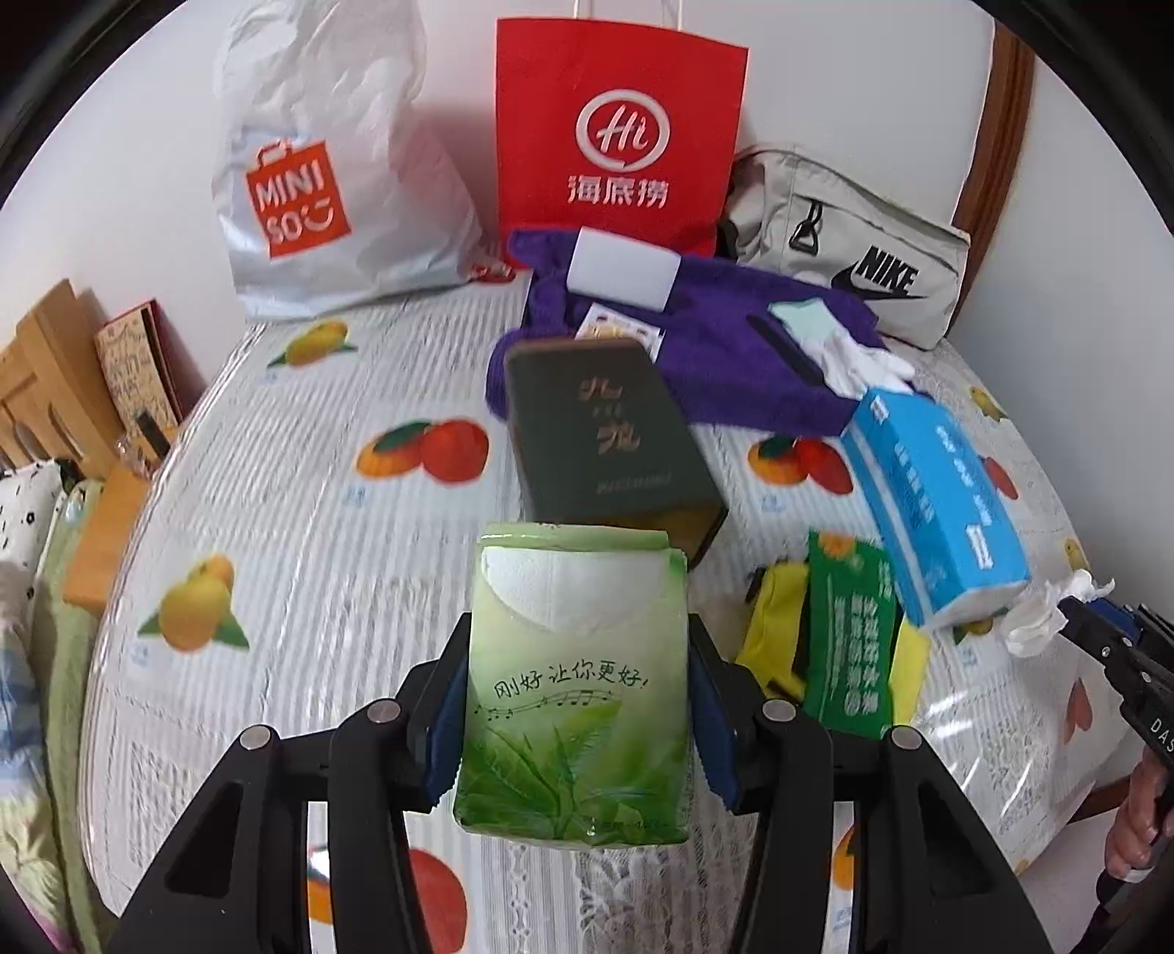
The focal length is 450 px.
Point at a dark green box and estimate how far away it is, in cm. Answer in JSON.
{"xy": [610, 448], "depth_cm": 18.6}
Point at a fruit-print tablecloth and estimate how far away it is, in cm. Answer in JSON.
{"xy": [309, 529], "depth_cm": 22.4}
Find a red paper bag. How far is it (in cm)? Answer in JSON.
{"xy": [617, 133], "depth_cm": 30.1}
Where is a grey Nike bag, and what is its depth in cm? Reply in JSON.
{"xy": [852, 250], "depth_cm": 35.9}
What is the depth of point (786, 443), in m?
0.290
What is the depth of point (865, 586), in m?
0.190
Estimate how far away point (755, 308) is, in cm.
39.4
